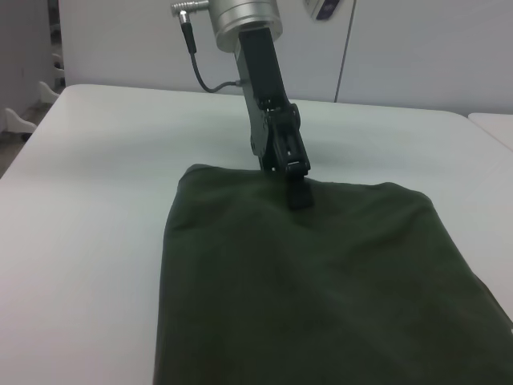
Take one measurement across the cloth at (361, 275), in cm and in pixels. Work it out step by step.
True span: about 23.7 cm
Opposite edges: (161, 275), (474, 275)
Span in the image = 474 - 161 = 313 px
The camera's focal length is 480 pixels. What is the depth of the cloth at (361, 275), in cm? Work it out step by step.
Distance = focal length * true span / span in the image = 480 * 23.7 / 313 = 36.3 cm
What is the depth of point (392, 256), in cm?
39.0
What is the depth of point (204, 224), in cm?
39.6
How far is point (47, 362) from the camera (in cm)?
27.6
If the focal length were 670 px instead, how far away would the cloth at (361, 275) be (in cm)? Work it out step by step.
Distance = focal length * true span / span in the image = 670 * 23.7 / 313 = 50.7 cm
